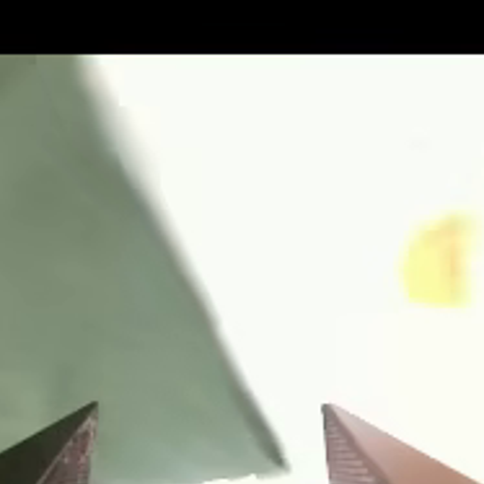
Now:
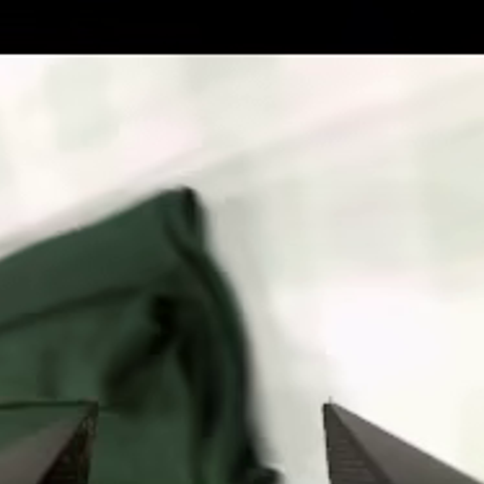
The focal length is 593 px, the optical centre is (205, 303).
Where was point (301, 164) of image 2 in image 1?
out of view
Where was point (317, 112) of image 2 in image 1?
out of view
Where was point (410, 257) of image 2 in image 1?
out of view
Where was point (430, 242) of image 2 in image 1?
out of view
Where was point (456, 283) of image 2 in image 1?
out of view
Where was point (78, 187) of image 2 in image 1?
out of view
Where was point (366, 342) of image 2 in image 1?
out of view
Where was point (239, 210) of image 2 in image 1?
out of view
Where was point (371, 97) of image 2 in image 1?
out of view
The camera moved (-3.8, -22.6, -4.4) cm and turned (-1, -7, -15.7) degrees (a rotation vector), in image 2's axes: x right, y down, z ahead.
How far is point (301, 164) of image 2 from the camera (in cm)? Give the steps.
In image 1: out of view, so can't triangulate
Depth ≈ 21.3 cm
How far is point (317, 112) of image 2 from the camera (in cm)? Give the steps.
In image 1: out of view, so can't triangulate
Depth ≈ 20.4 cm
